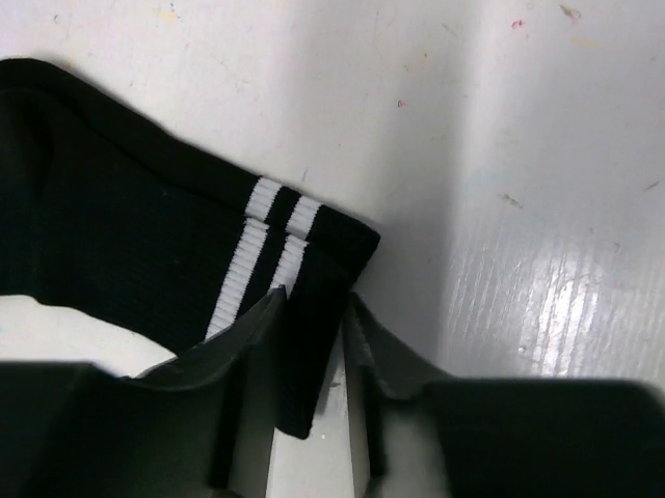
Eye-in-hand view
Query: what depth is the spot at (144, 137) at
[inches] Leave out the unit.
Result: 6.7
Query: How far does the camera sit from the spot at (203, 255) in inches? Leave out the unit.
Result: 6.4
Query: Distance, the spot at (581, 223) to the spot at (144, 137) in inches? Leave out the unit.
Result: 6.6
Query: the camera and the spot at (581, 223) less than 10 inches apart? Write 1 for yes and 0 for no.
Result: 1
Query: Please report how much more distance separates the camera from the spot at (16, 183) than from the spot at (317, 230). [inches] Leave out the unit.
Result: 1.2
